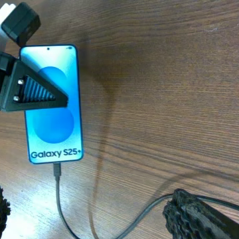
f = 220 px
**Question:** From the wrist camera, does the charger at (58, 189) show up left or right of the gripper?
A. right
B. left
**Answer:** B.

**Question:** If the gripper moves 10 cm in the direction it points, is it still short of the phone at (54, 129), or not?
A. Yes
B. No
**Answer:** A.

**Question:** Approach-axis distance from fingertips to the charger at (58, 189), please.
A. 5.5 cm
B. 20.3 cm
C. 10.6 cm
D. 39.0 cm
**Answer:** B.

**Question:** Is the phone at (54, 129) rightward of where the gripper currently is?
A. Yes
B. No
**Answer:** B.

